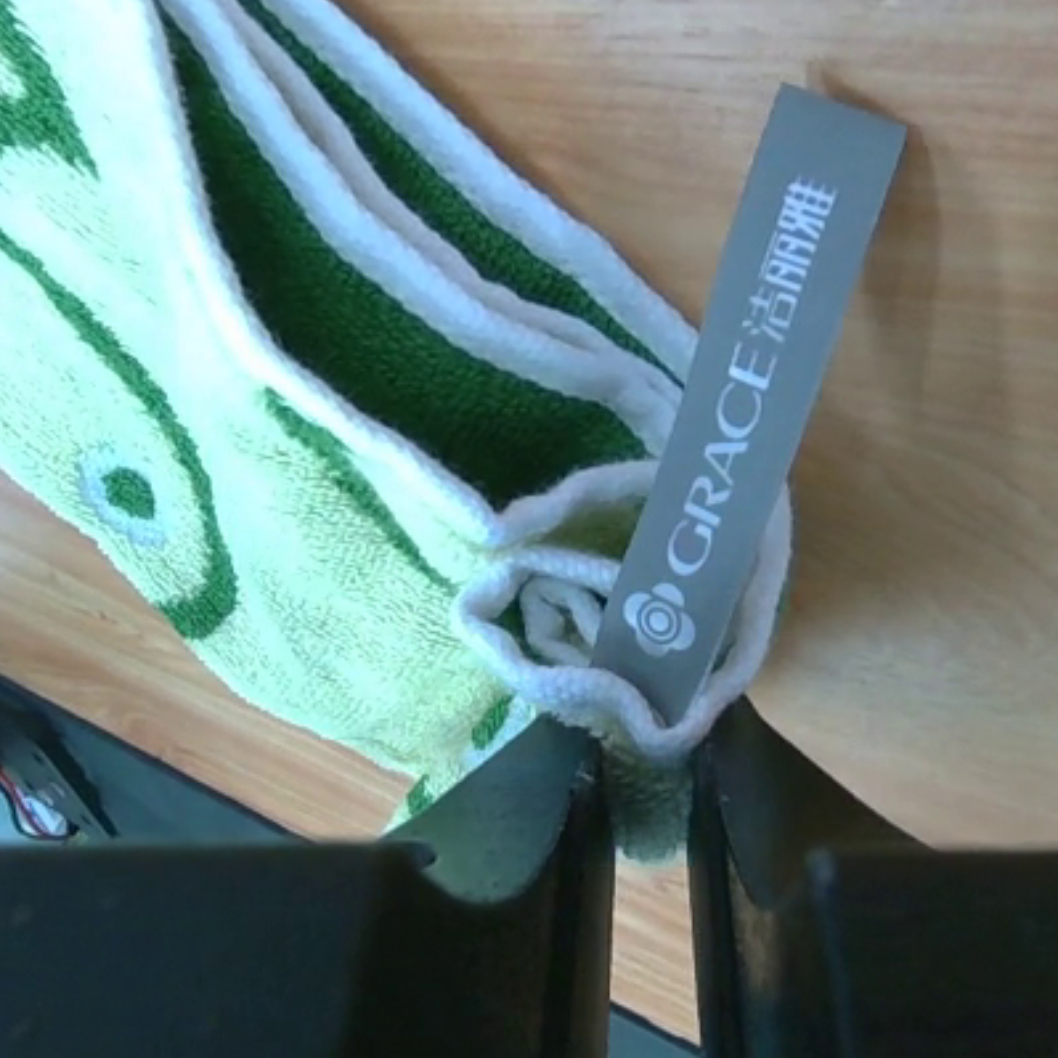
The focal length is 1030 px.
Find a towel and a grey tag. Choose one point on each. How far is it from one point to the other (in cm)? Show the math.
Towel: at (351, 396), depth ≈ 12.2 cm
Grey tag: at (823, 168), depth ≈ 8.9 cm
Difference across the image ≈ 5.3 cm
Depth difference = 12.2 - 8.9 = 3.3 cm
Total distance = √(difference across the image² + depth difference²) = √(5.3² + 3.3²) = 6.2 cm
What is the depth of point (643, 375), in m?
0.115
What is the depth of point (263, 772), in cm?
29.7
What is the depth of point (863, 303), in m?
0.101
